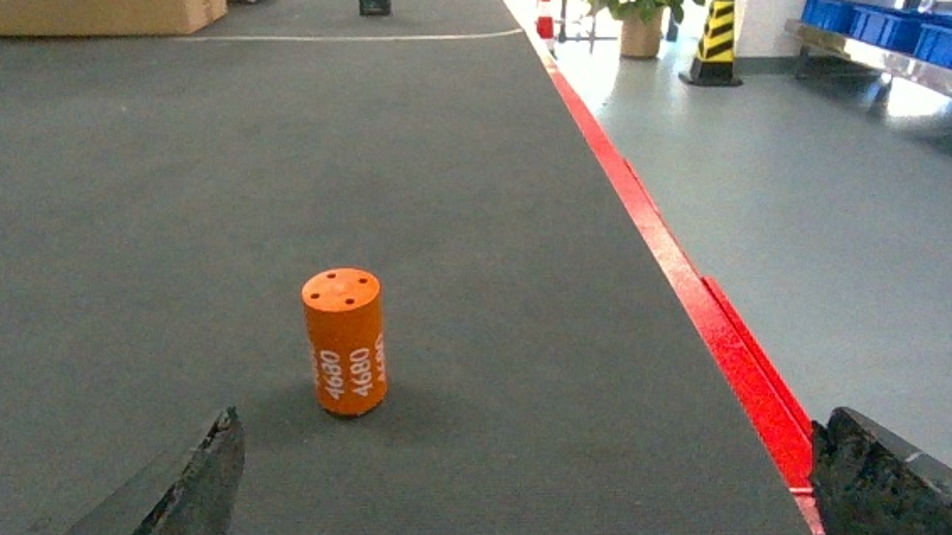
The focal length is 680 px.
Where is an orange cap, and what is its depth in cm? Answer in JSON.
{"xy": [343, 314], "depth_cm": 36.7}
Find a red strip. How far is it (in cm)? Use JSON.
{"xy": [782, 424], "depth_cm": 38.9}
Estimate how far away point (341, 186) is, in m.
0.73
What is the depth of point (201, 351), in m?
0.46
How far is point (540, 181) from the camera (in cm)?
73.4
